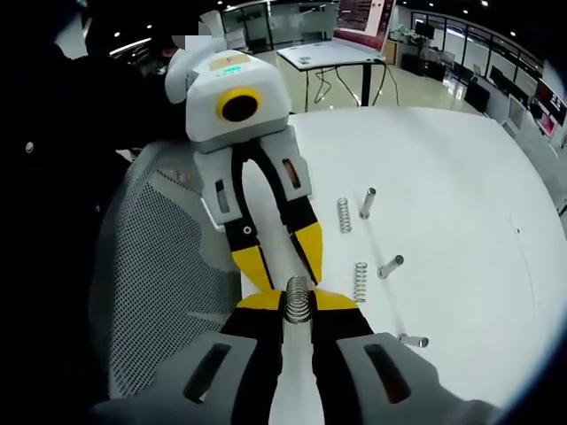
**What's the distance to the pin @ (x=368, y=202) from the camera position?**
approx. 235 millimeters

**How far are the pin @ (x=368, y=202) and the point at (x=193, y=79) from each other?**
approx. 234 millimeters

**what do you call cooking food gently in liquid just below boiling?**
simmering

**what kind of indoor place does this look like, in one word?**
office

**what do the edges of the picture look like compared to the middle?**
dark and blurry

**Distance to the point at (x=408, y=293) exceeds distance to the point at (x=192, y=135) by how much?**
approx. 88 millimeters

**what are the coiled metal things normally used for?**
they're springs, used to absorb or store energy and push parts back into place.

